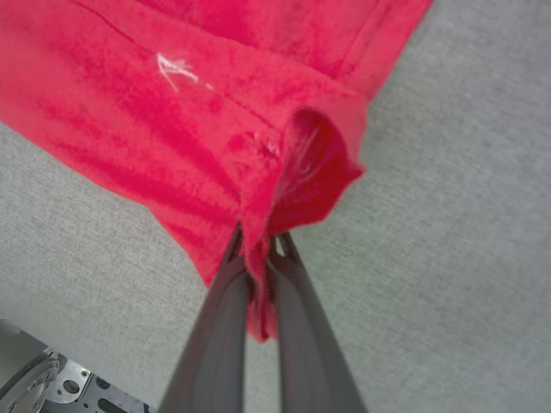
Input: In this picture, how far from the camera is the red cloth at (189, 115)? Answer in mm.
Output: 117 millimetres
Input: How far are the red cloth at (189, 115) and the spot at (162, 227) from each other? Answer in mm.
Output: 54 millimetres
Input: At what distance from the camera does the spot at (379, 324) appear? Answer in mm.
Output: 135 millimetres
Input: From the camera, how far is the spot at (495, 304)? Answer in mm.
Output: 130 millimetres
Input: Length of the straight line joining the spot at (334, 18) and the spot at (125, 237)? Answer in mm.
Output: 134 millimetres
Input: what depth is the spot at (162, 227) at
Answer in mm.
Output: 131 millimetres
Input: Report the depth value at the spot at (54, 24). Answer in mm.
Output: 112 millimetres
